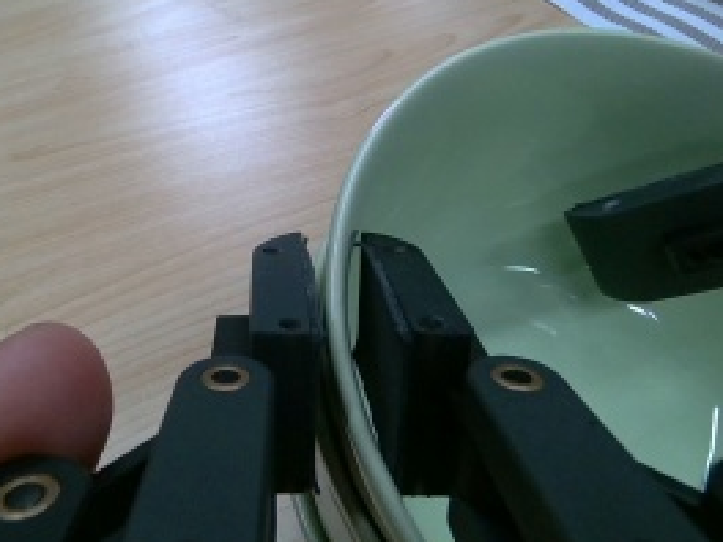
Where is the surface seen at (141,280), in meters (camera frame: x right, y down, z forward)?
(-0.089, 0.004, 0.231)

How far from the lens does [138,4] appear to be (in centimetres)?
37.7

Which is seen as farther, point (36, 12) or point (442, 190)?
point (36, 12)

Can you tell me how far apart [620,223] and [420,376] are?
0.222 feet

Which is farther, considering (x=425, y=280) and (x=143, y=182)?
(x=143, y=182)

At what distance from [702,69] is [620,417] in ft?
0.30

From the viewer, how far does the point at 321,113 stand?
30.6cm

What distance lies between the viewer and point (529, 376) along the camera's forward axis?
0.234 ft

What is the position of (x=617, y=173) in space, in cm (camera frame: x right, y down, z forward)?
(6.5, -2.5, 16.1)

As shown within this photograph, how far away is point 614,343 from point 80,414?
14.9 centimetres

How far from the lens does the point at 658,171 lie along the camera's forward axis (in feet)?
0.52

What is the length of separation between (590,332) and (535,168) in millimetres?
54

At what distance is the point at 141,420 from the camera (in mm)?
194

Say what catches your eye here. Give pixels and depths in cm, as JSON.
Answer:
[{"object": "bowl", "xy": [590, 171], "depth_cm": 15.8}]

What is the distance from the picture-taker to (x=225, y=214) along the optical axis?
25.7 cm

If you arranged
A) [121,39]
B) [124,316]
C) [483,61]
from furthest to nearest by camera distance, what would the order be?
[121,39] → [124,316] → [483,61]

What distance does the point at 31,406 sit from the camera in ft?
0.20

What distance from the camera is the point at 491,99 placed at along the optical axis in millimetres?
129
